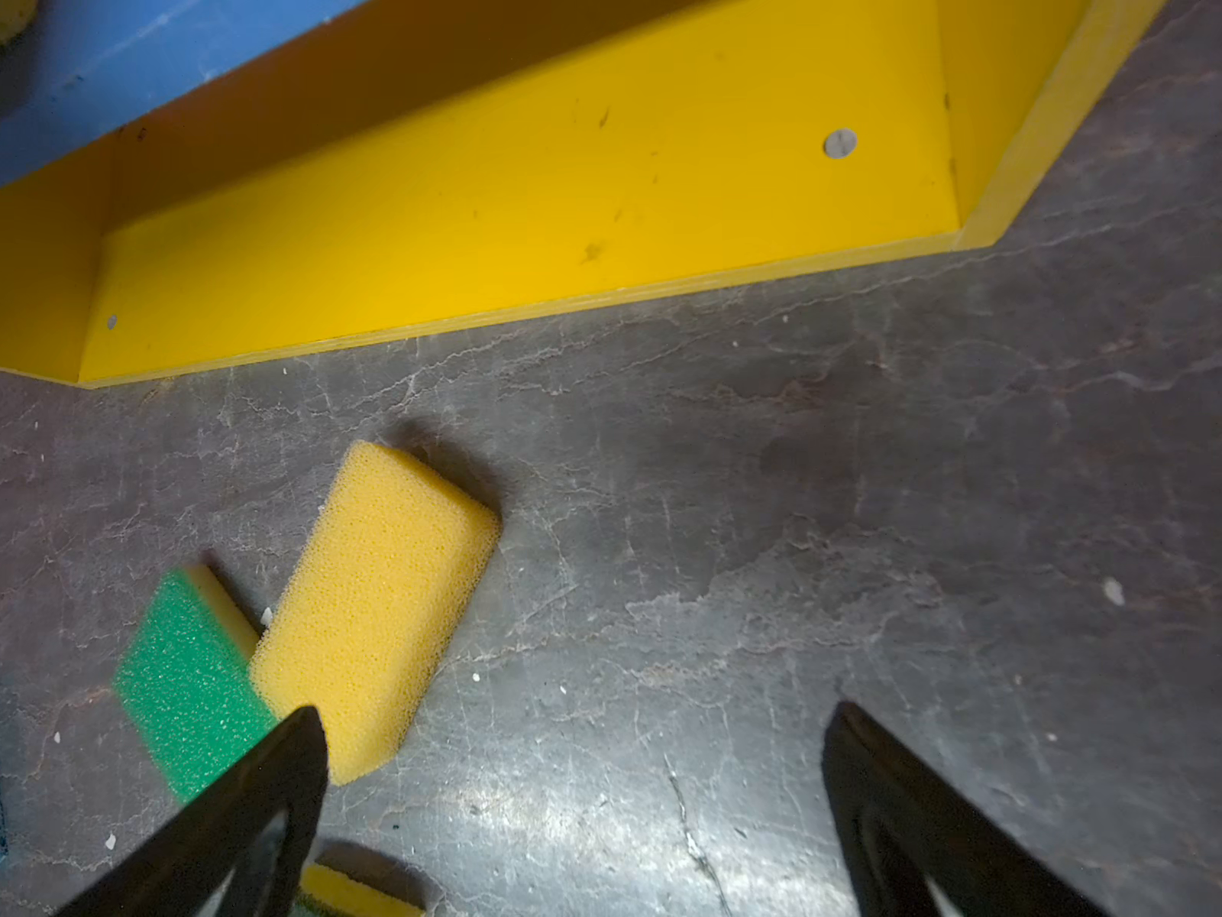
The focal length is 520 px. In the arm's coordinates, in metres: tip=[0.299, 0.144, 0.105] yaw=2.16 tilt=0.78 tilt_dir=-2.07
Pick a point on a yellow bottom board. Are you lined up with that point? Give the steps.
Yellow bottom board: at (518, 198)
Where the gripper would land if lowered straight down: (683, 661)
Offset right in the picture ≈ -0.059 m
Offset up in the picture ≈ 0.173 m
Picture right, in the arm's axes = (cos(yaw), sin(yaw)) = (cos(2.16), sin(2.16)) = (-0.556, 0.831)
Picture up, in the arm's axes = (-sin(yaw), cos(yaw)) = (-0.831, -0.556)
Move = offset right * picture right + offset up * picture up = -0.059 * (-0.556, 0.831) + 0.173 * (-0.831, -0.556) = (-0.111, -0.145) m
Goal = tip + move = (0.299, 0.144) + (-0.111, -0.145) = (0.188, -0.001) m
Length of the move = sqrt((-0.111)^2 + (-0.145)^2) = 0.183 m
Lined up (within 0.02 m)? 0.183 >= 0.02, so no
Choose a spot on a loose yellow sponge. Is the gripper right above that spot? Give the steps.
Loose yellow sponge: at (374, 604)
Where the gripper would land if lowered straight down: (683, 661)
Offset right in the picture ≈ -0.113 m
Offset up in the picture ≈ 0.016 m
Picture right, in the arm's axes = (cos(yaw), sin(yaw)) = (cos(2.16), sin(2.16)) = (-0.556, 0.831)
Picture up, in the arm's axes = (-sin(yaw), cos(yaw)) = (-0.831, -0.556)
Move = offset right * picture right + offset up * picture up = -0.113 * (-0.556, 0.831) + 0.016 * (-0.831, -0.556) = (0.050, -0.103) m
Goal = tip + move = (0.299, 0.144) + (0.050, -0.103) = (0.349, 0.041) m
Length of the move = sqrt(0.050^2 + (-0.103)^2) = 0.114 m
Lined up (within 0.02 m)? 0.114 >= 0.02, so no
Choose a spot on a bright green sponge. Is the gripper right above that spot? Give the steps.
Bright green sponge: at (192, 682)
Where the gripper would land if lowered straight down: (683, 661)
Offset right in the picture ≈ -0.229 m
Offset up in the picture ≈ -0.022 m
Picture right, in the arm's axes = (cos(yaw), sin(yaw)) = (cos(2.16), sin(2.16)) = (-0.556, 0.831)
Picture up, in the arm's axes = (-sin(yaw), cos(yaw)) = (-0.831, -0.556)
Move = offset right * picture right + offset up * picture up = -0.229 * (-0.556, 0.831) + (-0.022) * (-0.831, -0.556) = (0.146, -0.178) m
Goal = tip + move = (0.299, 0.144) + (0.146, -0.178) = (0.445, -0.034) m
Length of the move = sqrt(0.146^2 + (-0.178)^2) = 0.230 m
Lined up (within 0.02 m)? 0.230 >= 0.02, so no
